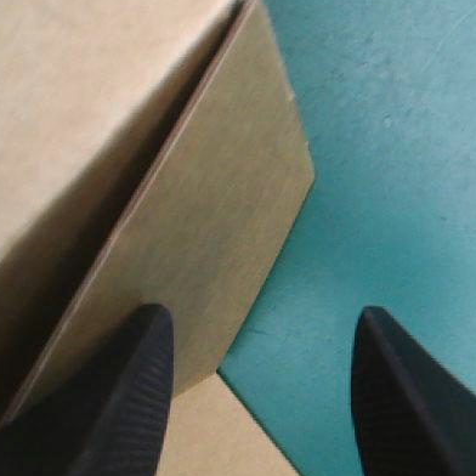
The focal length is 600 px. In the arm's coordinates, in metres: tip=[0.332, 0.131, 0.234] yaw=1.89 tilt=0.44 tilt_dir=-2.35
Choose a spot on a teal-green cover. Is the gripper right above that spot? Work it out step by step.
Teal-green cover: pixel (451, 109)
Spot straight below the gripper: (328, 272)
Offset right in the image ≈ 0.051 m
Offset up in the image ≈ 0.073 m
Image right, in the arm's axes = (cos(yaw), sin(yaw)) = (cos(1.89), sin(1.89)) = (-0.314, 0.949)
Image up, in the arm's axes = (-sin(yaw), cos(yaw)) = (-0.949, -0.314)
Move = offset right · image right + offset up · image up = 0.051 · (-0.314, 0.949) + 0.073 · (-0.949, -0.314) = (-0.085, 0.025) m
Goal = tip + move = (0.332, 0.131) + (-0.085, 0.025) = (0.247, 0.156) m
Length of the move = √((-0.085)² + 0.025²) = 0.089 m
Lined up (within 0.02 m)? 0.089 ≥ 0.02, so no
